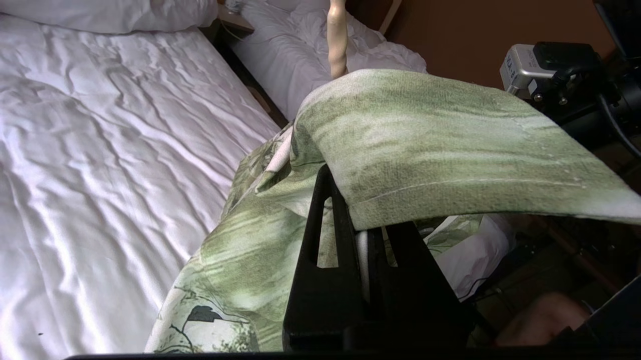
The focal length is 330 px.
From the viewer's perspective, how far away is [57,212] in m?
0.413

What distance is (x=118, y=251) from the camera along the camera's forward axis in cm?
41.6

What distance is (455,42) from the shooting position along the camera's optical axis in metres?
2.250

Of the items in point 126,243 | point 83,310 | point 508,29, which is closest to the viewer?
point 83,310

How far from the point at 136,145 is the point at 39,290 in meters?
0.281

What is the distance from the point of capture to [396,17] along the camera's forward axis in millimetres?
2507

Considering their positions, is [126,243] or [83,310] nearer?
[83,310]

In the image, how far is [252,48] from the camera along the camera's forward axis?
167.9cm

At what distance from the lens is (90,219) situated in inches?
16.79

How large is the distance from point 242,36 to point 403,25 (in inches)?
54.57

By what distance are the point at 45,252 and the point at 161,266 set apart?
0.410 ft

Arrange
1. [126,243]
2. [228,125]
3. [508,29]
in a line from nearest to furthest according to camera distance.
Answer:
[126,243]
[228,125]
[508,29]

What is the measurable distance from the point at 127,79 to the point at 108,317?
1.709 feet

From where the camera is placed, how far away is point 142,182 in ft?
1.672

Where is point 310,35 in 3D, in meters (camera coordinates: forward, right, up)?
(1.610, -0.043, 0.745)

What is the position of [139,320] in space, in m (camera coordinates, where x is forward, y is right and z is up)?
(0.369, -0.206, -0.157)

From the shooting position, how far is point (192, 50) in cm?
93.8

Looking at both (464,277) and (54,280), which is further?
(464,277)

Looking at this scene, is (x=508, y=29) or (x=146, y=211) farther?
(x=508, y=29)

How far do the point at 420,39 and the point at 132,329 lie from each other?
2591 millimetres

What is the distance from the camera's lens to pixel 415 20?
2.417 meters

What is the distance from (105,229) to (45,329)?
137 millimetres

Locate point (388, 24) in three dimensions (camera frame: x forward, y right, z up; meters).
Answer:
(2.448, 0.524, 1.220)
